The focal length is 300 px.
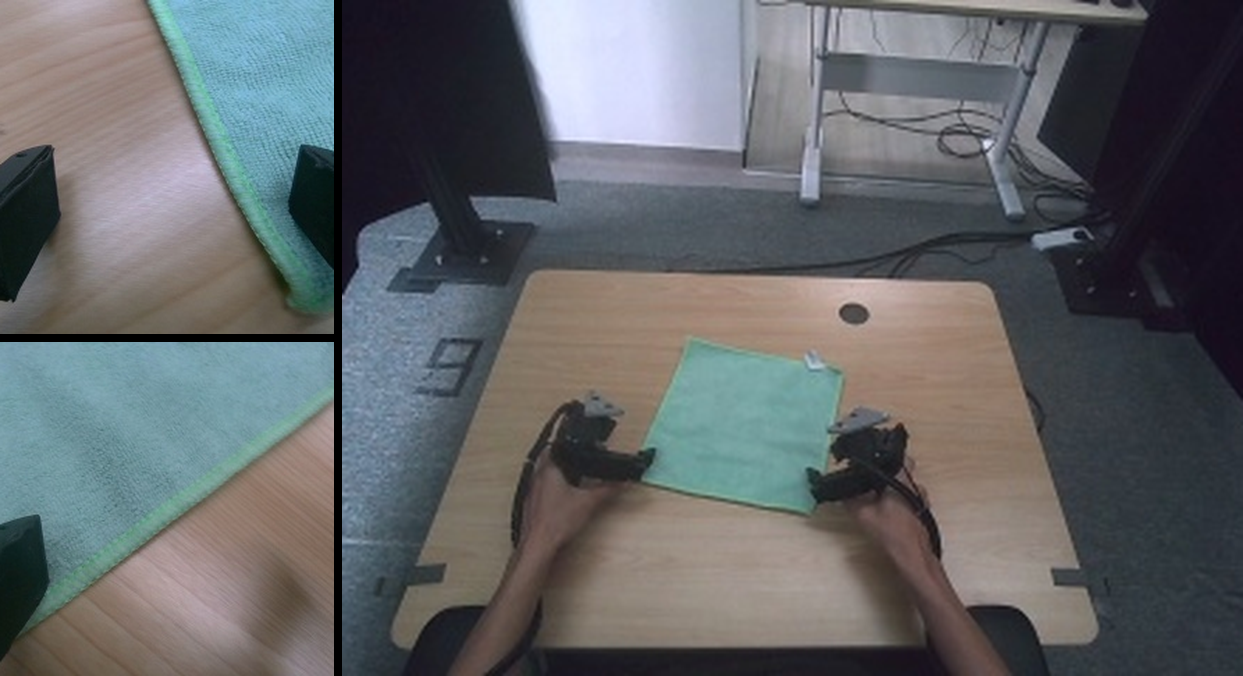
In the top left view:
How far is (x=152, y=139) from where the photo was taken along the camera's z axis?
111 mm

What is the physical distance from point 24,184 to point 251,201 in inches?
2.76

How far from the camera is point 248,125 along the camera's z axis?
11.5 cm

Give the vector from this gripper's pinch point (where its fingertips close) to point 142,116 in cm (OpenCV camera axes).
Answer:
(-1.5, -2.1, 0.3)

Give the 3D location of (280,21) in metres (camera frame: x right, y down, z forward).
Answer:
(0.050, -0.064, 0.135)

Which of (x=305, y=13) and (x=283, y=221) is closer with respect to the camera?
(x=283, y=221)

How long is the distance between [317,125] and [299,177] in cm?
2.7

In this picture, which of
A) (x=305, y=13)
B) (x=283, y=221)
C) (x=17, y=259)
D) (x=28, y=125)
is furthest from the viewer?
(x=305, y=13)

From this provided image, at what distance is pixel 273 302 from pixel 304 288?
10mm

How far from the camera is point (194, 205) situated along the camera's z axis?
0.103 meters

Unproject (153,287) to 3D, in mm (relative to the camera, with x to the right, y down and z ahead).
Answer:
(-4, 37, 93)

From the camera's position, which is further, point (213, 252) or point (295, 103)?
point (295, 103)

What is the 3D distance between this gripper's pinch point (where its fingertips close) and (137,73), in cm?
4.5

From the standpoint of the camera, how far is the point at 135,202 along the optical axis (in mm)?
102

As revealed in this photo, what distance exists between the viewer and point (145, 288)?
0.092 meters

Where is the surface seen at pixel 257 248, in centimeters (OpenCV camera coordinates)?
(2.9, 2.6, 9.9)

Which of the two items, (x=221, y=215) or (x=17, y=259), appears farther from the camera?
(x=221, y=215)

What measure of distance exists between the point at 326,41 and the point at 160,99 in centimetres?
7.8

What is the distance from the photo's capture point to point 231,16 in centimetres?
13.5

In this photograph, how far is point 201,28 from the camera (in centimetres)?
13.0

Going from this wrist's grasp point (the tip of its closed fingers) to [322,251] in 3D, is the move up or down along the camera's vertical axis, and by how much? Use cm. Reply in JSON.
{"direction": "down", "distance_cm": 2.0}

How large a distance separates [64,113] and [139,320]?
7.7 cm

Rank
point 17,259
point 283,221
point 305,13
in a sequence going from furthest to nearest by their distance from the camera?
point 305,13 > point 283,221 > point 17,259

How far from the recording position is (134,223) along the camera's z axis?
0.327 ft

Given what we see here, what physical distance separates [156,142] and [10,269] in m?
0.064

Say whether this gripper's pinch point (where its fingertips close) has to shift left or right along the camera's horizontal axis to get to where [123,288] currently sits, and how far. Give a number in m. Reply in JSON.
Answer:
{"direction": "left", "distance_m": 0.019}

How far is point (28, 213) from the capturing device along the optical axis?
2.86 inches
